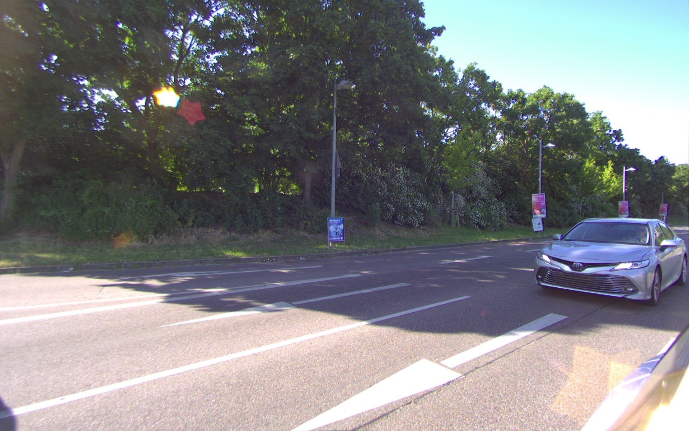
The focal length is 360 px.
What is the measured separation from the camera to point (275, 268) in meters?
9.63

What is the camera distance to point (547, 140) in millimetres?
27805

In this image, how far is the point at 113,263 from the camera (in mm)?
9395

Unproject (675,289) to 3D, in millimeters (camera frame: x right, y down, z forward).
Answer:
(6698, 1504, 7116)

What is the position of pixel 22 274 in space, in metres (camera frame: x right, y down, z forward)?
(-7.24, 1.39, 8.13)

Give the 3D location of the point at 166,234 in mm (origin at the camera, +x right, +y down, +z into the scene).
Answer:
(-6180, 799, 12688)

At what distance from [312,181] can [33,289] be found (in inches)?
447

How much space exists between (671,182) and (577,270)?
5752 centimetres

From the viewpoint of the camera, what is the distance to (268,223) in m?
15.4

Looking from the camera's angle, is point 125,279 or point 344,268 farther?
point 344,268

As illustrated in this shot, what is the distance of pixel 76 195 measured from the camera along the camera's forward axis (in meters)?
12.3

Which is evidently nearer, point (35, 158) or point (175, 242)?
point (175, 242)

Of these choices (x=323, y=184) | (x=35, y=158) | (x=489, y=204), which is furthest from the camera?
(x=489, y=204)

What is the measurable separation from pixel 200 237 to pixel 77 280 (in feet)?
18.3

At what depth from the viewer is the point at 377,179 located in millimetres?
20438

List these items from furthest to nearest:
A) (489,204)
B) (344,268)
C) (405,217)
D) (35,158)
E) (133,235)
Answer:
(489,204) → (405,217) → (35,158) → (133,235) → (344,268)

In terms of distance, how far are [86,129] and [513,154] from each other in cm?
3238

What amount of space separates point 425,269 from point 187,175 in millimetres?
9430

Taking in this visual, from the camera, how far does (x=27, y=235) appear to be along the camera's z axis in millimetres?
10880

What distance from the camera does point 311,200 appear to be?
19.1 m

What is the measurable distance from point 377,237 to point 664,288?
11.4 m

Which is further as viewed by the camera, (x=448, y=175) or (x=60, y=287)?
(x=448, y=175)

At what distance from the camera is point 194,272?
346 inches
